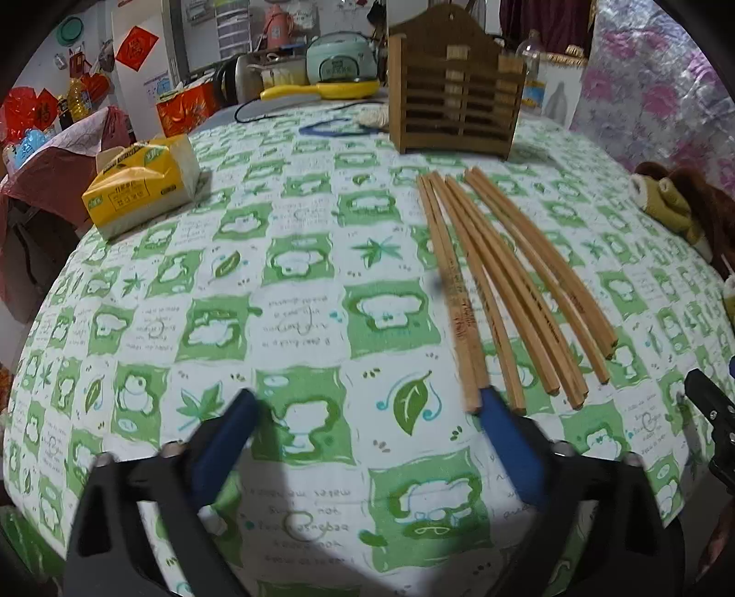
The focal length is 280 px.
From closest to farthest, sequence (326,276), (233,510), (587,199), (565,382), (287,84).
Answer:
1. (233,510)
2. (565,382)
3. (326,276)
4. (587,199)
5. (287,84)

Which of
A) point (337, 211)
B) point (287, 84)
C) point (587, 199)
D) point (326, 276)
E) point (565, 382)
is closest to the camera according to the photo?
point (565, 382)

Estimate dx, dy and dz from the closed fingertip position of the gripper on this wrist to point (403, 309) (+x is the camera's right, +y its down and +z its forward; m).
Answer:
(0.018, -0.037, 0.014)

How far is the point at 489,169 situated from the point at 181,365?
316mm

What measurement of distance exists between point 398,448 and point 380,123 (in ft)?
1.180

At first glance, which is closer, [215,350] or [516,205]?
[215,350]

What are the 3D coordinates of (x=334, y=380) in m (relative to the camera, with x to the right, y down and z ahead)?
(-0.015, 0.030, 0.121)

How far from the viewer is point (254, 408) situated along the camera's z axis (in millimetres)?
105

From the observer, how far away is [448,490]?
90 millimetres

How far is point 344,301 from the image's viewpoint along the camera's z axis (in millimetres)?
147

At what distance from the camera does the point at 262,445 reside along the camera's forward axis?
0.101 m

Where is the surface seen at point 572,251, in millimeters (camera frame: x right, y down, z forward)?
(159, -48, 176)

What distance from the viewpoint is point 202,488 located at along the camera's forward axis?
5.8cm

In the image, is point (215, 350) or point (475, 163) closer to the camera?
point (215, 350)

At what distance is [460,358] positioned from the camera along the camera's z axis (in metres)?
0.126

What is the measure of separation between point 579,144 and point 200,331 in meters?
0.701

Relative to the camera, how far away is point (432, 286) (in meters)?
0.154

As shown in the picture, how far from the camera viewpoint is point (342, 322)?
0.456 feet

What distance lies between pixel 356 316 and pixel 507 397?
83mm

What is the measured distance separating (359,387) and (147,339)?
12.9cm

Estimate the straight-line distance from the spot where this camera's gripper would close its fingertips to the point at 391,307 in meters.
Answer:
0.042

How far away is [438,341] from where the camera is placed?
133mm

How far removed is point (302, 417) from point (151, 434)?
80mm

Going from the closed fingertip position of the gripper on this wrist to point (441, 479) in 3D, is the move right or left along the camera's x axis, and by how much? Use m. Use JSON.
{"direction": "right", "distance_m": 0.028}

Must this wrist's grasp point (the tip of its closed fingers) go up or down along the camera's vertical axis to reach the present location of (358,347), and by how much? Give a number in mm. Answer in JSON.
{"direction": "up", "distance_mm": 19}

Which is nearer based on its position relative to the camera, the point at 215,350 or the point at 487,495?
the point at 487,495

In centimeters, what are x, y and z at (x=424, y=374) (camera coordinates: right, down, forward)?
(2.5, 2.8, 12.2)
